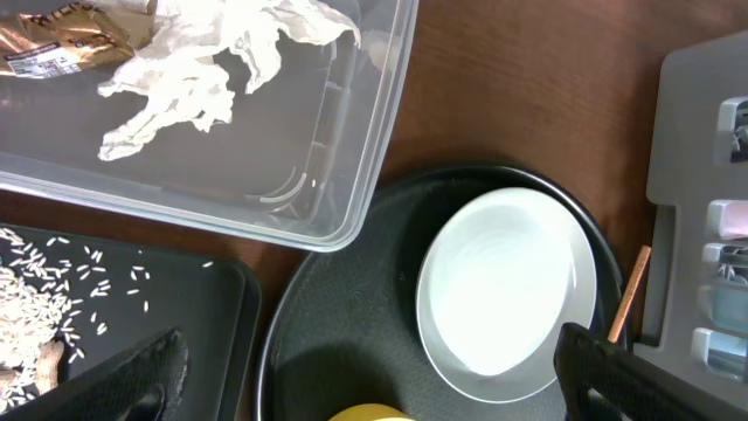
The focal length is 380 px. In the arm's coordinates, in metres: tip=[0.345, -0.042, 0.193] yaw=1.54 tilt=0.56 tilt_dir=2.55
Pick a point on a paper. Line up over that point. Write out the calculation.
Paper: pixel (170, 74)
Spot straight below the gripper: (288, 257)
Error right in the image ≈ -0.077 m
Error up in the image ≈ 0.117 m
Image right, in the arm's axes = (cos(yaw), sin(yaw)) = (cos(1.54), sin(1.54)) = (0.031, 1.000)
Image up, in the arm's axes = (-sin(yaw), cos(yaw)) = (-1.000, 0.031)
Move = error right · image right + error up · image up = -0.077 · (0.031, 1.000) + 0.117 · (-1.000, 0.031) = (-0.119, -0.073) m
Goal = tip + move = (0.345, -0.042) + (-0.119, -0.073) = (0.226, -0.115) m
Length of the move = √((-0.119)² + (-0.073)²) = 0.140 m
Lined up before moving (within 0.02 m)? 0.140 ≥ 0.02, so no
